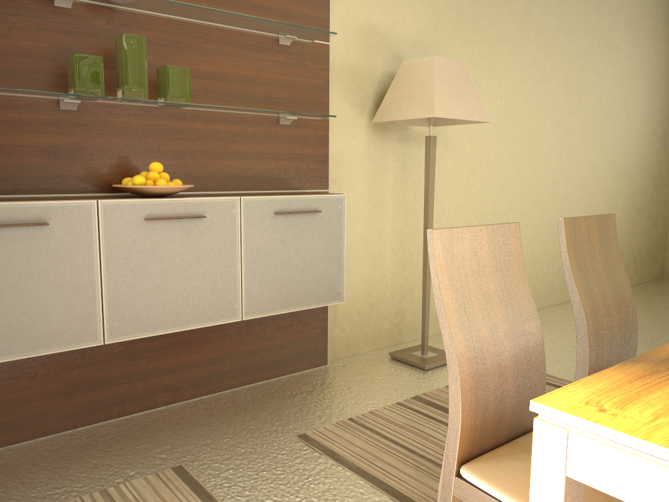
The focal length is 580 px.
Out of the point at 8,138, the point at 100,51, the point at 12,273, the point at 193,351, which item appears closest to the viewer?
the point at 12,273

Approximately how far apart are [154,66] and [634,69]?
4.73m

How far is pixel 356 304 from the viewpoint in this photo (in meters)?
3.61

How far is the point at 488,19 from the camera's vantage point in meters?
4.09

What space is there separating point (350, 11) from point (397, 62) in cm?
45

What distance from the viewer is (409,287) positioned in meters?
3.89

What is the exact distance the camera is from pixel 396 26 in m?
3.56

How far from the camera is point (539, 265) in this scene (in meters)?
4.85

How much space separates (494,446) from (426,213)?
214 centimetres

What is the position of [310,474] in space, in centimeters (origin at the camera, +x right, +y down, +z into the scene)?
(-9, 86, 222)

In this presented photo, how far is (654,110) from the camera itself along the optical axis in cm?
585

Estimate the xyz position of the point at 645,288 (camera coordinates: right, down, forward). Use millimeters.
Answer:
(3155, 381, 5871)

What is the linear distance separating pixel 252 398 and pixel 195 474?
0.76 m

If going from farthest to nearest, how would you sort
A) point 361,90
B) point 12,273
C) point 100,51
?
point 361,90 → point 100,51 → point 12,273

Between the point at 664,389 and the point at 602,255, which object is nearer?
the point at 664,389

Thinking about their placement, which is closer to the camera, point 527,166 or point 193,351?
point 193,351

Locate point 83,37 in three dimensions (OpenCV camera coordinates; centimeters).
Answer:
(-105, -89, 242)

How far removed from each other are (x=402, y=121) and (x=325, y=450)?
206 cm

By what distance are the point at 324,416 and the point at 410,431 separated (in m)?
0.42

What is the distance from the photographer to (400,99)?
330 centimetres

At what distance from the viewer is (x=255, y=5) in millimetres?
2903

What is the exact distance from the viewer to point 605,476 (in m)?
0.84
